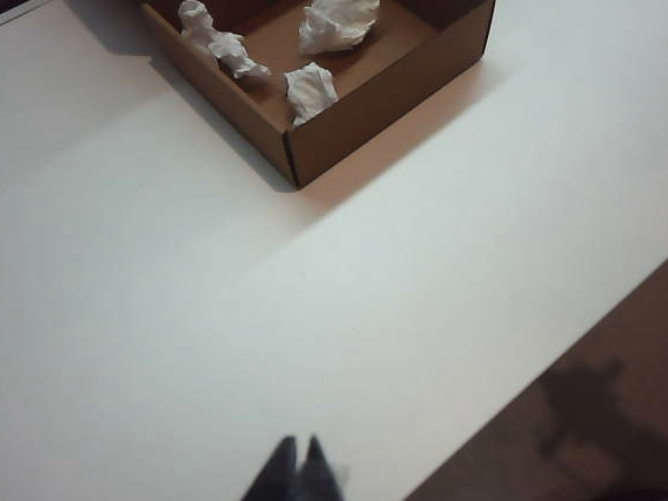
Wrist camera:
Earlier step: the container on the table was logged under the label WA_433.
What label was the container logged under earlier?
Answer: The container was logged under the label WA_433.
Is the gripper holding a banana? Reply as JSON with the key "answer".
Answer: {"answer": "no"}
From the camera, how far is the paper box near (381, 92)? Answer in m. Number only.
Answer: 0.378
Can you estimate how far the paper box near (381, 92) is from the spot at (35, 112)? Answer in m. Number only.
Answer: 0.291
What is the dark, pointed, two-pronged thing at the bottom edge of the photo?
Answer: The gripper's fingertips
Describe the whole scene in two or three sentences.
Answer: An open brown cardboard box holding crumpled pieces of white paper sits on a white table. The dark tips of a gripper show at the bottom of the view. Beyond the table's edge at the lower right is a brownish floor with a dark shadow on it.
